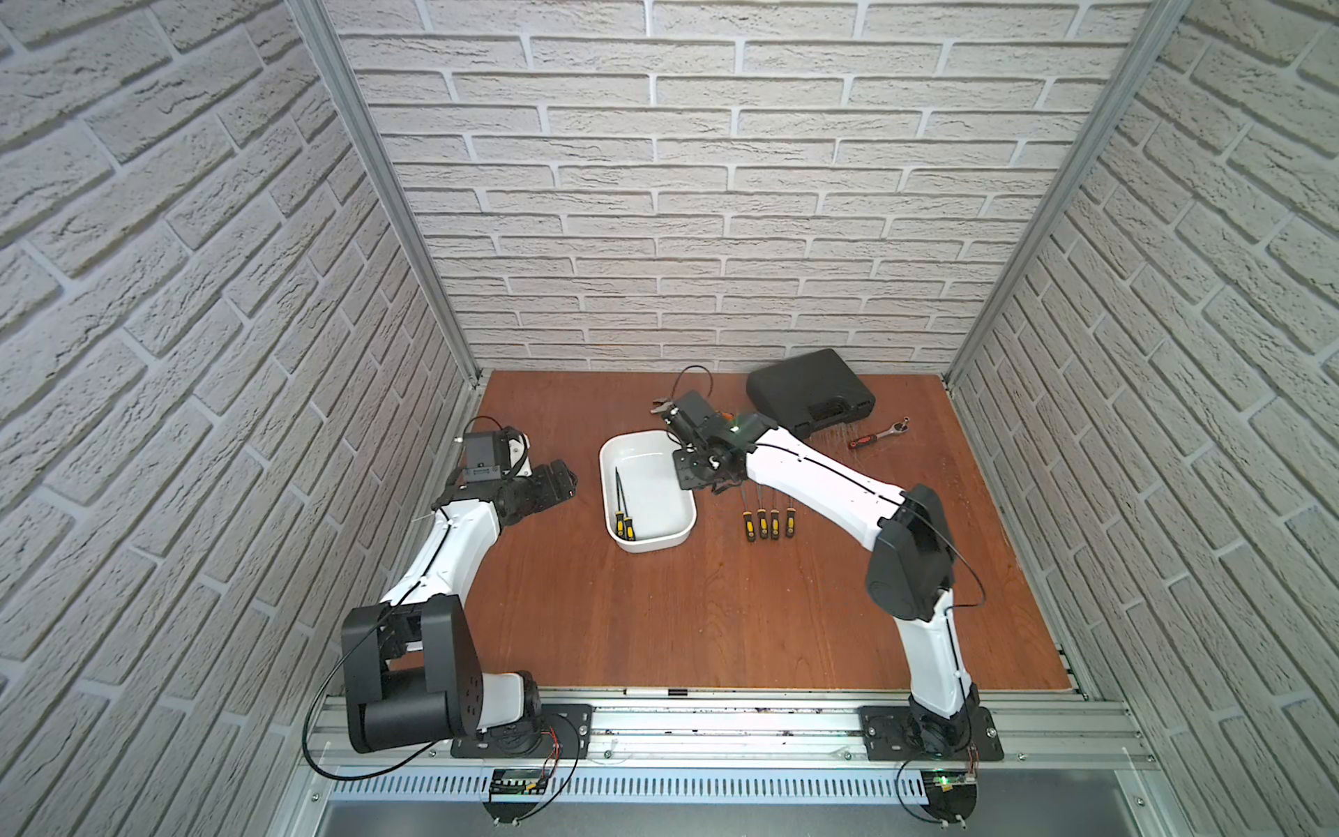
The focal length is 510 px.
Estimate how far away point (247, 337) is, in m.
0.62
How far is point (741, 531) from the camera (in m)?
0.97
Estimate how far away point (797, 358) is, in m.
1.22
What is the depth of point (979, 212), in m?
0.95
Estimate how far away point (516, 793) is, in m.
0.73
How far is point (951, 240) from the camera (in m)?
1.00
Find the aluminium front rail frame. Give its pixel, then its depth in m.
(731, 753), 0.750 m
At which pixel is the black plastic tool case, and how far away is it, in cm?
(826, 390), 114.8 cm
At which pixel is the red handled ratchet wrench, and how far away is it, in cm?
(899, 427), 111.5 cm
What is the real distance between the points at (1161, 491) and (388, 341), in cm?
126.1
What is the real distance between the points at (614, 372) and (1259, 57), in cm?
111.5
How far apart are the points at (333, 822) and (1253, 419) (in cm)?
129.8
